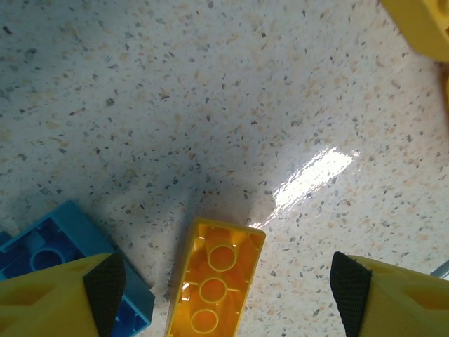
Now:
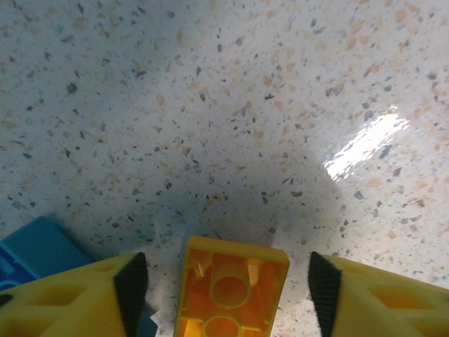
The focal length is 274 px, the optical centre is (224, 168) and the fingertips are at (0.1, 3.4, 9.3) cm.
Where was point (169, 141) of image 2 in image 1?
[180, 148]
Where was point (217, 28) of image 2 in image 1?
[222, 73]
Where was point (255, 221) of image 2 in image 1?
[237, 212]
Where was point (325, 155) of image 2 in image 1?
[289, 166]
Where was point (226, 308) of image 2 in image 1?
[218, 271]
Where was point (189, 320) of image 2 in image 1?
[188, 283]
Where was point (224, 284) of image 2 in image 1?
[217, 253]
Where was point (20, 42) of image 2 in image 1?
[75, 64]
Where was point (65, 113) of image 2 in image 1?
[101, 120]
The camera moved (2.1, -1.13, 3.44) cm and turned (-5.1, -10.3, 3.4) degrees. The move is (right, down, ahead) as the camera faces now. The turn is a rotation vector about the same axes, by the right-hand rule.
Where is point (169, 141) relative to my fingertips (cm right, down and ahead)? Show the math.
Match in image 1: (180, 148)
Lens distortion: small
Corrected for the turn = (180, 148) rotated by (5.1, 10.3, -3.4) degrees = (228, 125)
Shift in x = 228 - 169 = 59 px
Pixels from centre = 228 - 224 = 4 px
Depth = (focal length × move right - pixels from centre × move ahead) / shift = (274 × 2.1 - 4 × 3.44) / 59 = (575.4 - 13.76) / 59 = 561.64 / 59 = 9.5 cm
Right of the camera = (x - centre x) × depth / focal length = (169 - 224) × 9.5 / 274 = -1.9 cm
Down from the camera = (y - centre y) × depth / focal length = (141 - 168) × 9.5 / 274 = -0.9 cm
Offset = (right, down, depth) - fingertips = (-1.9, -0.9, 9.5) - (0.1, 3.4, 9.3) = (-2.0, -4.3, 0.2) cm
If I closed now, would that point be between the fingertips? no
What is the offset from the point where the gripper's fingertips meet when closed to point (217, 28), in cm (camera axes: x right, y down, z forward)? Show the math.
Match in image 1: (222, 73)
Lens distortion: small
Corrected for the turn = (222, 73) rotated by (5.1, 10.3, -3.4) degrees = (266, 42)
Shift in x = 266 - 217 = 49 px
Pixels from centre = 266 - 224 = 42 px
Depth = (focal length × move right - pixels from centre × move ahead) / shift = (274 × 2.1 - 42 × 3.44) / 49 = (575.4 - 144.48) / 49 = 430.92 / 49 = 8.8 cm
Right of the camera = (x - centre x) × depth / focal length = (217 - 224) × 8.8 / 274 = -0.2 cm
Down from the camera = (y - centre y) × depth / focal length = (28 - 168) × 8.8 / 274 = -4.5 cm
Offset = (right, down, depth) - fingertips = (-0.2, -4.5, 8.8) - (0.1, 3.4, 9.3) = (-0.3, -7.9, -0.5) cm
If I closed now, would that point be between the fingertips? no
